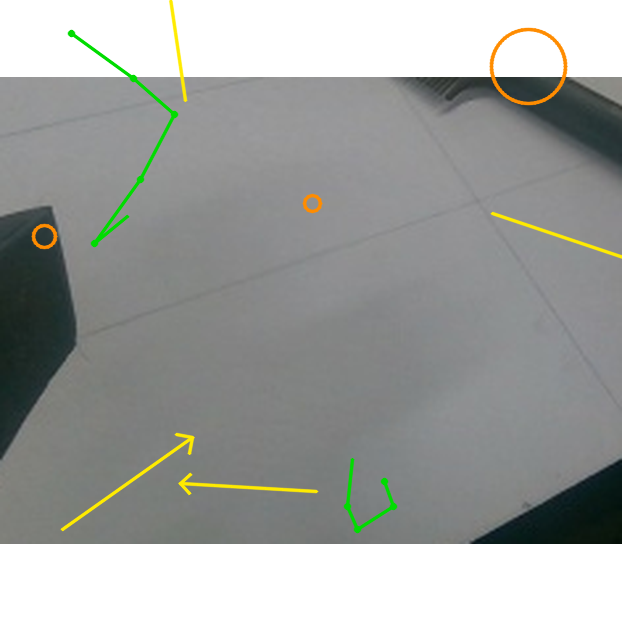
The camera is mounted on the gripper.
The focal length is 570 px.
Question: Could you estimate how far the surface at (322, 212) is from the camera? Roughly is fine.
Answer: 9 in.

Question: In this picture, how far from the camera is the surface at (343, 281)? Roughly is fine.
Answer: 8 in.

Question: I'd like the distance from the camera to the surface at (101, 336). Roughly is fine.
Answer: 7 in.

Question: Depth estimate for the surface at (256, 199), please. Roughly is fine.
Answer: 9 in.

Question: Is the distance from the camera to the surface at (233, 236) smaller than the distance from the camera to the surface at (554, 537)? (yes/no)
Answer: No.

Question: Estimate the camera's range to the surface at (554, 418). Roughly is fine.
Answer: 8 in.

